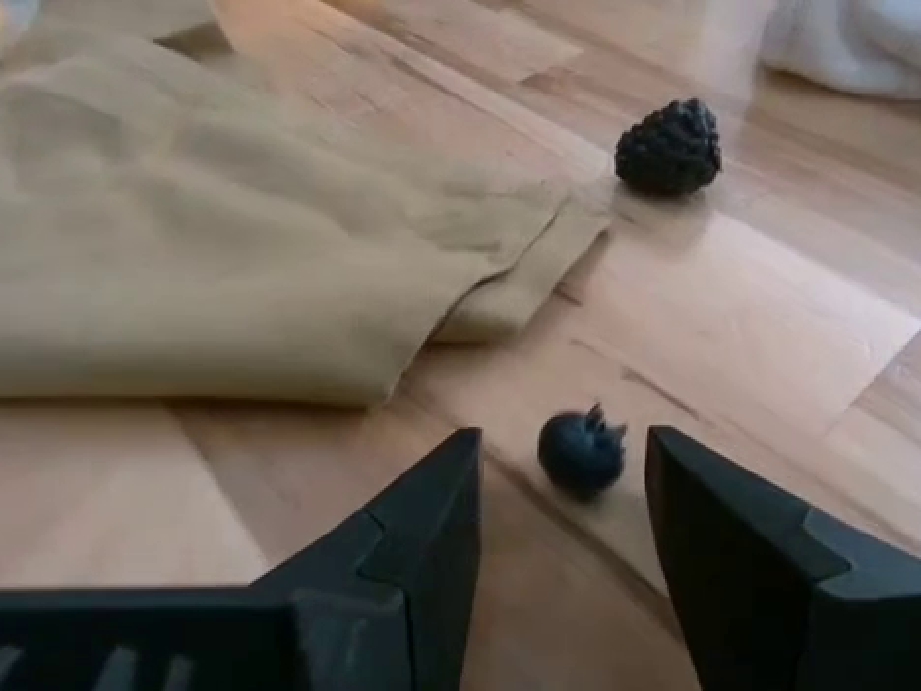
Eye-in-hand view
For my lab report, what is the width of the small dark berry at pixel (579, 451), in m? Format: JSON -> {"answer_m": 0.016}
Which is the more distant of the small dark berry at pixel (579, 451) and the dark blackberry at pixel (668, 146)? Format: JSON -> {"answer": "dark blackberry"}
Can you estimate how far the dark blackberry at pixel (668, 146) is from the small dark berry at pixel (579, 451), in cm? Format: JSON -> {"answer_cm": 9.0}
